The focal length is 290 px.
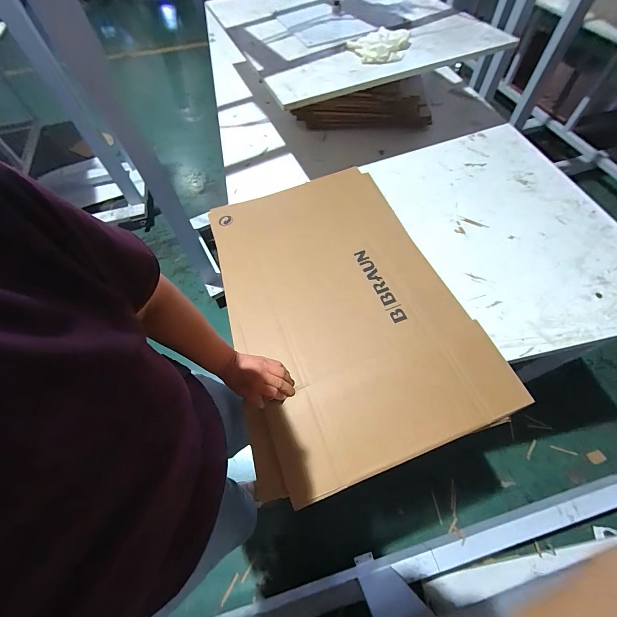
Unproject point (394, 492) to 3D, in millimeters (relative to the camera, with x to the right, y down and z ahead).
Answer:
(321, 689, 1098)

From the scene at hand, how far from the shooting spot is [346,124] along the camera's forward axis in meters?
1.131

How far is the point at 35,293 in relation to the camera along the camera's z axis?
171 mm

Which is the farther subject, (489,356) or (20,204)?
(489,356)

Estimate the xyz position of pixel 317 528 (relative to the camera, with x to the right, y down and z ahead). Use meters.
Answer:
(0.032, 0.796, 1.059)

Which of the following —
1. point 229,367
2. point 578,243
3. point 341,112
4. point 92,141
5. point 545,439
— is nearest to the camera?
point 229,367

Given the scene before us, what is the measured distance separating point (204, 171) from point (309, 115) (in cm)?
116.8

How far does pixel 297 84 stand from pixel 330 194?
34.2 centimetres

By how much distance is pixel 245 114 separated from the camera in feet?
3.954

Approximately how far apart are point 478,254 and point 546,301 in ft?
0.662

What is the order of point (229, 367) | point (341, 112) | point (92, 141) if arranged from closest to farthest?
point (229, 367) → point (341, 112) → point (92, 141)

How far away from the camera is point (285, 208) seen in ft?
2.828

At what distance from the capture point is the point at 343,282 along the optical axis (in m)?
0.737

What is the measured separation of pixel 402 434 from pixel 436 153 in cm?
100.0

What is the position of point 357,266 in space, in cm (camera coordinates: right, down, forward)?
(12.4, -10.6, 74.5)

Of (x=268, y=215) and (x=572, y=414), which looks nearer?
(x=268, y=215)

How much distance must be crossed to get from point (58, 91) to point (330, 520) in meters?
2.232

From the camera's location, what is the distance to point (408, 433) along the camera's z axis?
20.98 inches

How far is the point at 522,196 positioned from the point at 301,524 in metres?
1.369

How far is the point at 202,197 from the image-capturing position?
6.737 ft

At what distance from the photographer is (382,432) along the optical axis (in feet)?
1.772

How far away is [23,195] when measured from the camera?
0.169 metres

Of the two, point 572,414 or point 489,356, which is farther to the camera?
point 572,414
